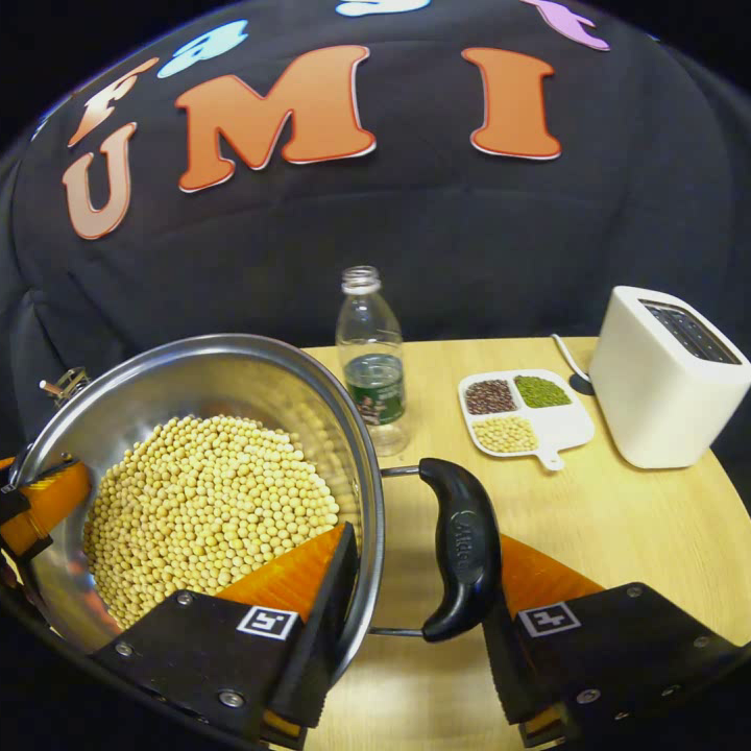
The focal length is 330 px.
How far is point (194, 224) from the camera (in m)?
0.444
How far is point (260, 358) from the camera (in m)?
0.177
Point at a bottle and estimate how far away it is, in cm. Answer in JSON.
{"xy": [366, 321], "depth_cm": 27.8}
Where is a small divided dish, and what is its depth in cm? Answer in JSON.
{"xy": [561, 424], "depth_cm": 36.2}
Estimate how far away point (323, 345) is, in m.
0.646
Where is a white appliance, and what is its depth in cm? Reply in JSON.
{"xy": [673, 373], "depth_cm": 23.5}
